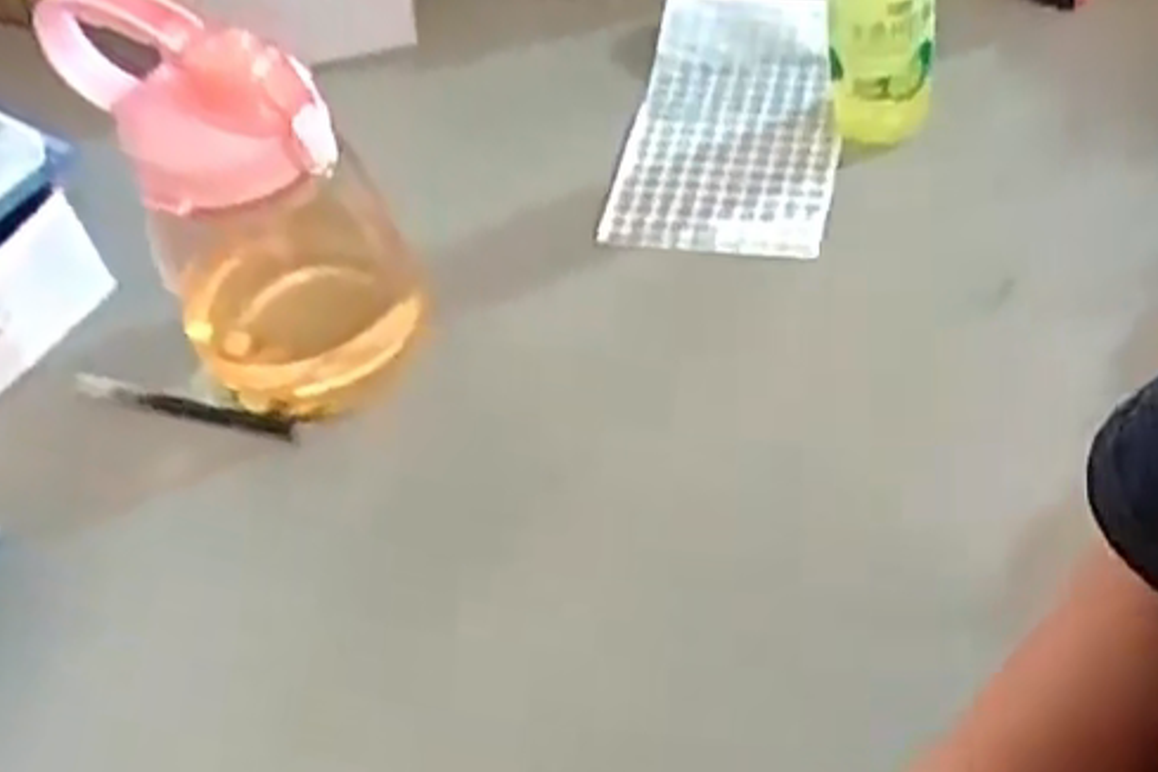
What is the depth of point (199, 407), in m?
0.718
